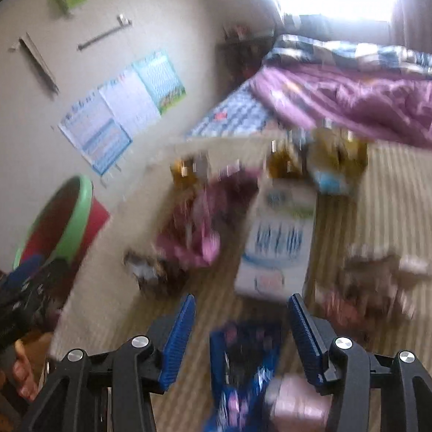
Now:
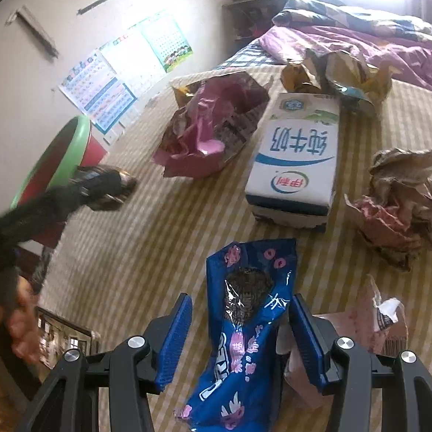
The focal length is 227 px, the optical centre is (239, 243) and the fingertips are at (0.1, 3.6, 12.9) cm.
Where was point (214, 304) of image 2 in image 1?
[216, 372]
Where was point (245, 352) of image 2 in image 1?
[239, 409]
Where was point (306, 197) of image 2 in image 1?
[281, 296]
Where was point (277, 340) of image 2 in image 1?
[265, 394]
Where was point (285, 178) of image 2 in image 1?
[266, 277]
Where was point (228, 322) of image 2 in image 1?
[227, 386]
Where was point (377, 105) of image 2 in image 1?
[353, 187]
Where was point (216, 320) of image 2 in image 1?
[217, 384]
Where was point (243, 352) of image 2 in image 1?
[238, 409]
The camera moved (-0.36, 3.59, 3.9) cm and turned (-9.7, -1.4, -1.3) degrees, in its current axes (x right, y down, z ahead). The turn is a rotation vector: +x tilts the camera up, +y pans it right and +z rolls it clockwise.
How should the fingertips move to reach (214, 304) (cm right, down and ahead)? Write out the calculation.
Match in image 1: (216, 372)
Lens distortion: too large to triangulate
Estimated depth ≈ 13.2 cm
Right of the camera = (x - centre x) × depth / focal length = (214 - 239) × 13.2 / 227 = -1.5 cm
Down from the camera = (y - centre y) × depth / focal length = (304 - 243) × 13.2 / 227 = 3.5 cm
Offset = (right, down, depth) - fingertips = (-1.5, 3.5, 13.2) - (0.1, 3.6, 12.9) = (-1.6, -0.1, 0.3) cm
Between the fingers? yes
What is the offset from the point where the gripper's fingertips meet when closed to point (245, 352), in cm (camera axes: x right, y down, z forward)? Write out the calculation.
Match in image 1: (239, 409)
Lens distortion: too large to triangulate
Estimated depth ≈ 11.0 cm
Right of the camera ≈ 0.3 cm
Down from the camera ≈ 5.7 cm
Offset = (right, down, depth) - fingertips = (0.3, 5.7, 11.0) - (0.1, 3.6, 12.9) = (0.2, 2.1, -1.9) cm
Between the fingers? maybe
